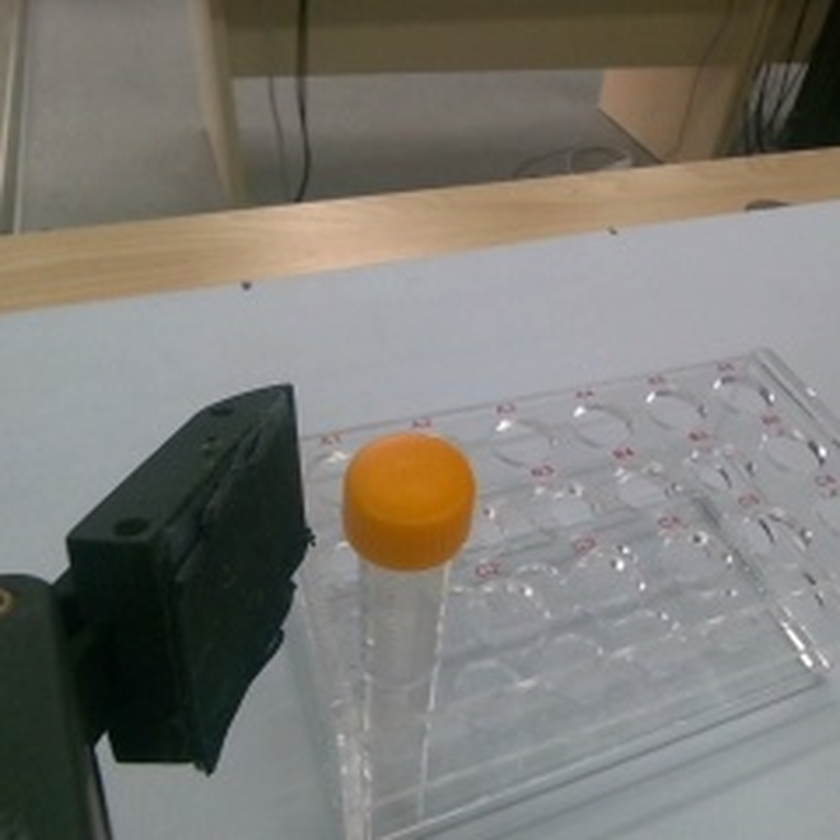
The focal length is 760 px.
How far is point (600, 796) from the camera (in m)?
0.21
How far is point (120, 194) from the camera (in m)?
1.75
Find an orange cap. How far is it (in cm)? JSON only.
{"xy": [407, 481], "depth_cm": 11.9}
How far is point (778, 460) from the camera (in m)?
0.21
